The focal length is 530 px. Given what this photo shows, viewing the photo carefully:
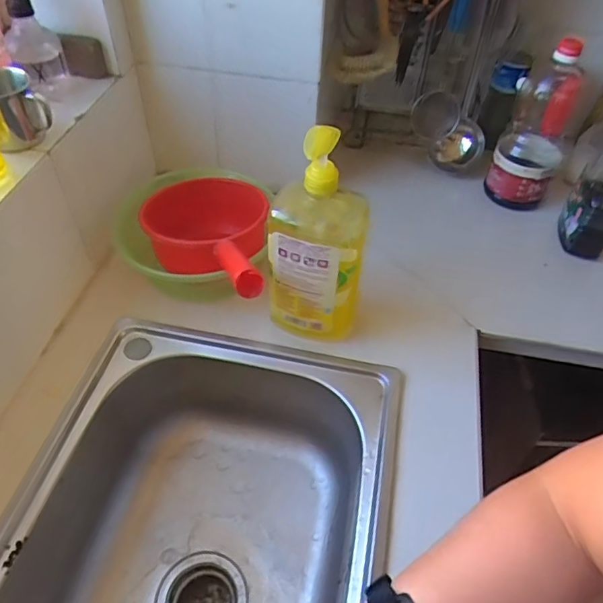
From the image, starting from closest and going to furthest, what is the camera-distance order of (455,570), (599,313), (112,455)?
(455,570) → (112,455) → (599,313)

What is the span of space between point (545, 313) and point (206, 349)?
0.585m

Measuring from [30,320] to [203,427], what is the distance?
28.6 centimetres

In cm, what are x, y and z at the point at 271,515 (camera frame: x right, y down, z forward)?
(-4.1, 29.0, 71.7)

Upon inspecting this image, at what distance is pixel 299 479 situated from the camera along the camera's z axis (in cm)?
75.1

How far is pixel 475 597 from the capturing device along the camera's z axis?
0.338 m

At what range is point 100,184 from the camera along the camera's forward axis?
0.705m

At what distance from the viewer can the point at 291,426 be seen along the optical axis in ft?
2.484

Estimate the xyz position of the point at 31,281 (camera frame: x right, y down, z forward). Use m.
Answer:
(-0.327, -0.024, 0.640)

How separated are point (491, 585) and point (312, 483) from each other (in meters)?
0.430

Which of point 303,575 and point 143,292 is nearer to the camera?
point 303,575

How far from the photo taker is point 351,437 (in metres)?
0.725

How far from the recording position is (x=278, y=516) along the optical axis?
71.7 centimetres

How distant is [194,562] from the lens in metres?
0.684

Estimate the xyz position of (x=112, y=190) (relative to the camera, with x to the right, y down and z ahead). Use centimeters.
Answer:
(-26.0, -15.4, 72.8)

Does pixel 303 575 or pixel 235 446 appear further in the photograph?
pixel 235 446

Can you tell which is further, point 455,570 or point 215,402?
point 215,402

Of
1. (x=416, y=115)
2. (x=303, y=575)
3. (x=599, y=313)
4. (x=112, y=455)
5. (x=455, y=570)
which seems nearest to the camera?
(x=455, y=570)

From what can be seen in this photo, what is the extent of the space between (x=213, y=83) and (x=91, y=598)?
698 mm

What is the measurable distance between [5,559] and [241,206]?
514 mm

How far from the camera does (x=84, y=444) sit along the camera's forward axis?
28.75 inches

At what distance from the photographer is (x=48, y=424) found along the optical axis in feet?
2.119

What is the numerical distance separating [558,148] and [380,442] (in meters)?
0.571
